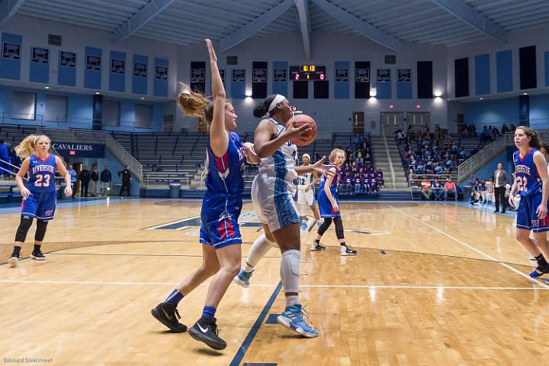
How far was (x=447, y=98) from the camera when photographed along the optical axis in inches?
1219

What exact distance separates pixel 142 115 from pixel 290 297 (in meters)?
32.3

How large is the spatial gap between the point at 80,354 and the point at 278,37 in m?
31.1

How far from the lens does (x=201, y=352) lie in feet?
9.27

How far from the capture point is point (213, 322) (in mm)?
2910

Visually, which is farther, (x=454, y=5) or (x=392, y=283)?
(x=454, y=5)

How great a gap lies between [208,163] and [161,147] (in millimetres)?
26862

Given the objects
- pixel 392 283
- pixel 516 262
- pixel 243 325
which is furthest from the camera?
pixel 516 262

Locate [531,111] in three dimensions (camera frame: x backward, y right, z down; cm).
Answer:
(-2995, 1731, -482)

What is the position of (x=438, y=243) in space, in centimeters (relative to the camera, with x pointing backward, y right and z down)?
(-802, 295, 109)

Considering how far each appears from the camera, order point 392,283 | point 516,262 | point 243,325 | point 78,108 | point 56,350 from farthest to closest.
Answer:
1. point 78,108
2. point 516,262
3. point 392,283
4. point 243,325
5. point 56,350

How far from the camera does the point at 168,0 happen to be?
77.6 feet

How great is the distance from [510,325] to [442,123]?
1187 inches

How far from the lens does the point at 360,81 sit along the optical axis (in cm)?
3152

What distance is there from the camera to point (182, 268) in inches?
219

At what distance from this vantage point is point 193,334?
9.30 ft

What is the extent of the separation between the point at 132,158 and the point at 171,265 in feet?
71.1

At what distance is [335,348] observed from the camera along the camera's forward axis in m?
2.88

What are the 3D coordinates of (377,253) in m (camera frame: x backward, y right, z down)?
(-6.91, 1.60, 1.09)

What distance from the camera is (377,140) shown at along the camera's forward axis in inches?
1173

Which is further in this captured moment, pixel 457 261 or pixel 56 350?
pixel 457 261

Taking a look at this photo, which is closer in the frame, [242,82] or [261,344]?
[261,344]

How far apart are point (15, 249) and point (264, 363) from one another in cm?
465
